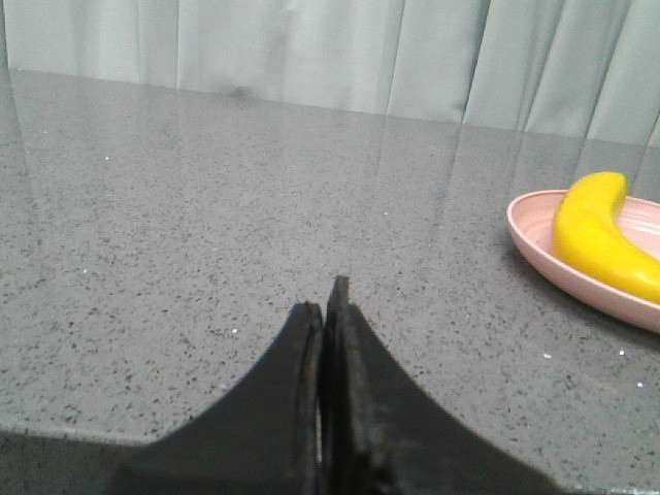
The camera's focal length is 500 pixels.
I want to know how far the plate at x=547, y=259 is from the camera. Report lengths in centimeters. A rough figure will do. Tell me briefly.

Somewhere near 30 cm.

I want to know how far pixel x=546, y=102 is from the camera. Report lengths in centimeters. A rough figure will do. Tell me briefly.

Somewhere near 77 cm.

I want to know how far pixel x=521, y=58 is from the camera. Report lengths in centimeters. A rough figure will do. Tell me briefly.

Somewhere near 74 cm.

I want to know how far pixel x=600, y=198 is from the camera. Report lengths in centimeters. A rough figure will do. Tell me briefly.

Somewhere near 36 cm.

